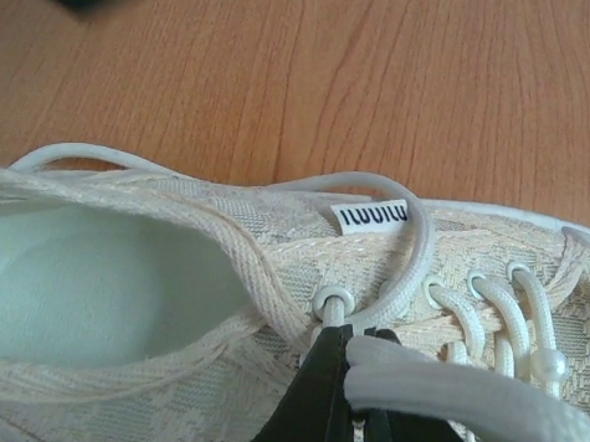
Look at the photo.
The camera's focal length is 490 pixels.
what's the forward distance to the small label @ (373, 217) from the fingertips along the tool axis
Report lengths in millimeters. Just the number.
42
